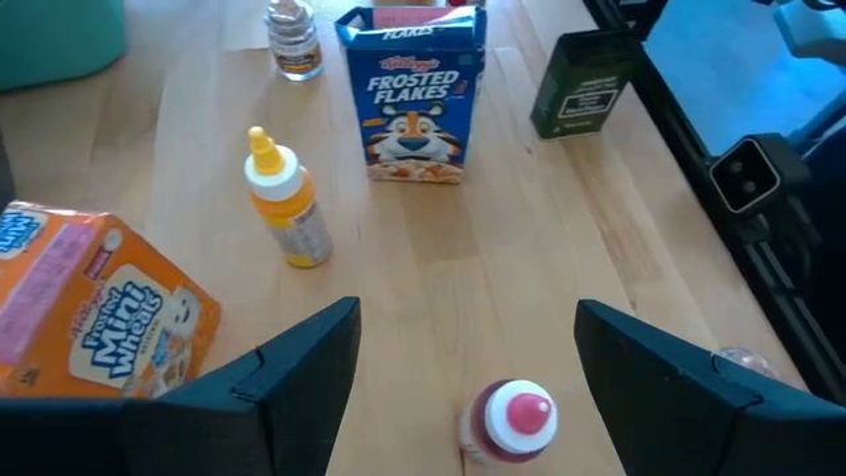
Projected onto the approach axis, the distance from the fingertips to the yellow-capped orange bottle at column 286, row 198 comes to 12.4 cm.
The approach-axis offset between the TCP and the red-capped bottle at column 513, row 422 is 3.5 cm.
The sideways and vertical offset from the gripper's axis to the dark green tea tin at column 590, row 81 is 10.8 cm to the right and 6.0 cm up.
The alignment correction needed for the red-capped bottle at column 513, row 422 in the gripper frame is 2.3 cm to the right and 6.7 cm down.
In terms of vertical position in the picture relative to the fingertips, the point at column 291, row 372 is further down.
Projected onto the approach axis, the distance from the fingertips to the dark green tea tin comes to 23.6 cm.
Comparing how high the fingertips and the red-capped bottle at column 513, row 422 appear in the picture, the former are higher.
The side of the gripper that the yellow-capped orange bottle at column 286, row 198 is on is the left.
